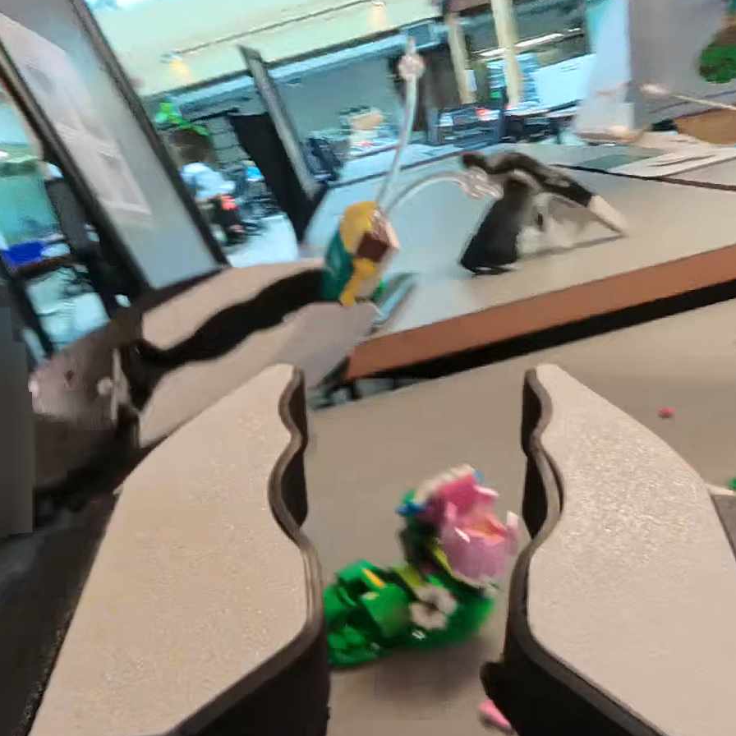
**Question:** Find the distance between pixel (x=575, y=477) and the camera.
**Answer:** The distance between the lens and pixel (x=575, y=477) is 9.1 cm.

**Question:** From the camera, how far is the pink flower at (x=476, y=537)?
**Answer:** Measured from the camera, the pink flower at (x=476, y=537) is 25.9 cm away.

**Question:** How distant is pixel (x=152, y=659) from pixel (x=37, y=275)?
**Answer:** A straight line from pixel (x=37, y=275) to pixel (x=152, y=659) would be 428.4 cm long.

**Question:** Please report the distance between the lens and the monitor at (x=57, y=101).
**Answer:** The camera is separated from the monitor at (x=57, y=101) by 48.8 cm.

